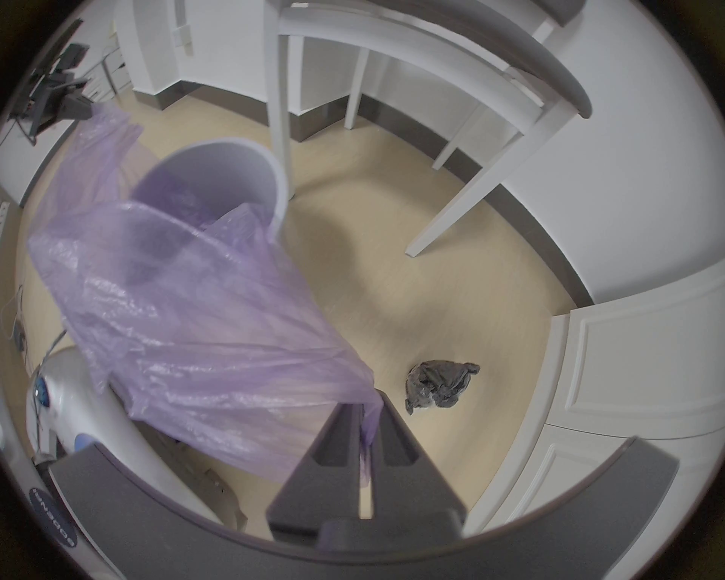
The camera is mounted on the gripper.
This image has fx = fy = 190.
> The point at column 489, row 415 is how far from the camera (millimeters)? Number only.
421
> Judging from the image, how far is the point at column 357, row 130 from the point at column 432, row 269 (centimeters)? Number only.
53.5
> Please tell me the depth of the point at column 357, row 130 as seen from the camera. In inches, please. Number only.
21.8
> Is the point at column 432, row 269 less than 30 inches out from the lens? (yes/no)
yes
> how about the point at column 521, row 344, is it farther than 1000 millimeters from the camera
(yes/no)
no
